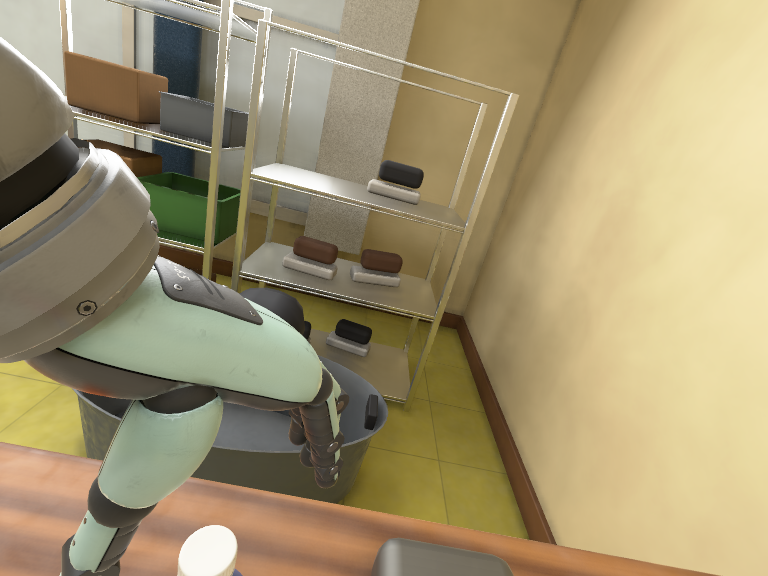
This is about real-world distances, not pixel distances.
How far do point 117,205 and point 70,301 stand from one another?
0.98 inches

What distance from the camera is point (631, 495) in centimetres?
91.5

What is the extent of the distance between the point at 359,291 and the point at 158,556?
4.094 feet

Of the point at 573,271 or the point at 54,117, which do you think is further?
the point at 573,271

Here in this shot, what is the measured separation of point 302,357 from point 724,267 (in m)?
1.026

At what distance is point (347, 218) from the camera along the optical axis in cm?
212.3

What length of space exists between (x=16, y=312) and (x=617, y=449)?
122.1cm

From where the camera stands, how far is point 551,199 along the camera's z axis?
5.525 ft

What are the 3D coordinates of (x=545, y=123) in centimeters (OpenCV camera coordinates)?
(84.0, -85.6, 194.6)

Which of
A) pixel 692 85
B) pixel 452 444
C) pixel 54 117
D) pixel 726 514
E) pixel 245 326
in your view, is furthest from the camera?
pixel 452 444

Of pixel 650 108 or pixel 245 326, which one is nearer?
pixel 245 326

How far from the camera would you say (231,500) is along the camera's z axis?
354 millimetres

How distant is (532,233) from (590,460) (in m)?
1.050

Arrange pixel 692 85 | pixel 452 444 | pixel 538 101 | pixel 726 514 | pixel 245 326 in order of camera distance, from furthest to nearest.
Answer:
1. pixel 538 101
2. pixel 452 444
3. pixel 692 85
4. pixel 726 514
5. pixel 245 326

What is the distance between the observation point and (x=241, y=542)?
0.323 metres

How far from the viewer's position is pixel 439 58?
1976 millimetres

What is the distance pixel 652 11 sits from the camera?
1.281 metres

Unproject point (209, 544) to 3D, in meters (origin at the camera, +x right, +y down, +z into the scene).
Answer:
(-0.092, 0.135, 0.197)

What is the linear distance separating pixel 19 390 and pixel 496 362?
6.189 ft

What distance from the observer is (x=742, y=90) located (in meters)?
0.876

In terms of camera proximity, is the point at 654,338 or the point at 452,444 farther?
the point at 452,444

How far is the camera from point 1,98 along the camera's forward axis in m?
0.067

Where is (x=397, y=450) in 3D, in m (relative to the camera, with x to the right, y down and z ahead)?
(0.052, 0.628, 1.446)
